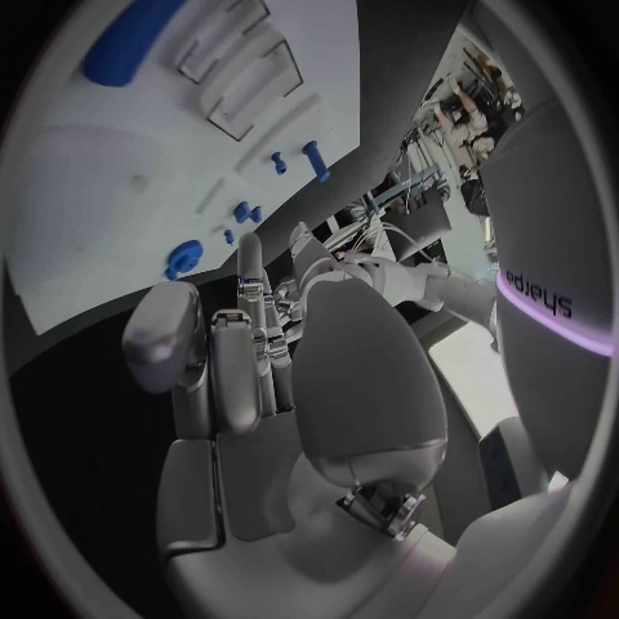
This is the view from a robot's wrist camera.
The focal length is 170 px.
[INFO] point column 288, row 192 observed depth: 0.293 metres
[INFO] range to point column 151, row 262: 0.191 metres
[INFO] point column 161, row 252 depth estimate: 0.194 metres
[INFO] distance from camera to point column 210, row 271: 0.428 metres
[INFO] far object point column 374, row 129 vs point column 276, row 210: point column 276, row 210
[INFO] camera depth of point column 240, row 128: 0.104 metres
